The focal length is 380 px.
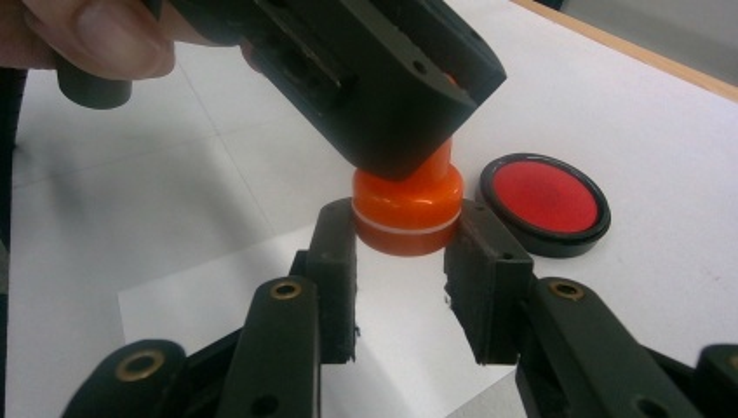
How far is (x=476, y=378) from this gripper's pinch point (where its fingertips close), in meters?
0.075

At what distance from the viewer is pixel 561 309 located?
0.063 metres

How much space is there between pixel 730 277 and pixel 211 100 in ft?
1.042

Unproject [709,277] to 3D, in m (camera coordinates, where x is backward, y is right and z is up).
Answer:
(-0.187, 0.169, -0.035)

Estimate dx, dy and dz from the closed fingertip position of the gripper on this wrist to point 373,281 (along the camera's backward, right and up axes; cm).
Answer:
(-6.0, -0.7, -2.6)

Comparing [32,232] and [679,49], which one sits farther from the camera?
[679,49]

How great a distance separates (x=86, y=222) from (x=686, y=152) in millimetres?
369

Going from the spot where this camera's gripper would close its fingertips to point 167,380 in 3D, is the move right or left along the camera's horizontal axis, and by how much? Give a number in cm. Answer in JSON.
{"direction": "left", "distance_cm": 3.7}

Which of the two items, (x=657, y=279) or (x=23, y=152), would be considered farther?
(x=23, y=152)

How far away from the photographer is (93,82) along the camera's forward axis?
0.136 m

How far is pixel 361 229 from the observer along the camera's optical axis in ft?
0.264

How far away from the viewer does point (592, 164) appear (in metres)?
0.244

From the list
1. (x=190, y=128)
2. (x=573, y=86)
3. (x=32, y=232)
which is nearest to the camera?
(x=32, y=232)

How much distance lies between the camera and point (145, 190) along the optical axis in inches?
7.86

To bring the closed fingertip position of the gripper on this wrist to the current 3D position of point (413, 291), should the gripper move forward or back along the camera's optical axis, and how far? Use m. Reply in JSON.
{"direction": "forward", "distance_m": 0.057}

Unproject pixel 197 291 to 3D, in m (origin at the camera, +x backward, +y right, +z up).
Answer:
(-0.162, -0.073, -0.036)

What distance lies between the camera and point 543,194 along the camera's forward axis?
0.666ft

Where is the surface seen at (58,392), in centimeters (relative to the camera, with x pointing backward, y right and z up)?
(-13.2, -10.9, -6.5)

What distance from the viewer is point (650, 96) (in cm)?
31.3

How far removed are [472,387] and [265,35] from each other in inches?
5.40

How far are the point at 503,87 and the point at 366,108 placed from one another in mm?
270

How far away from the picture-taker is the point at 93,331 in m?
0.147

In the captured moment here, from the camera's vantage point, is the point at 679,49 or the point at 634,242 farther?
the point at 679,49

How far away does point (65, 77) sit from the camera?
13.4 cm

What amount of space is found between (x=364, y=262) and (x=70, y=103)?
225 millimetres

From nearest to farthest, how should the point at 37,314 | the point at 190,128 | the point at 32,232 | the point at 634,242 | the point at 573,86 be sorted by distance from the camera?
the point at 37,314
the point at 32,232
the point at 634,242
the point at 190,128
the point at 573,86
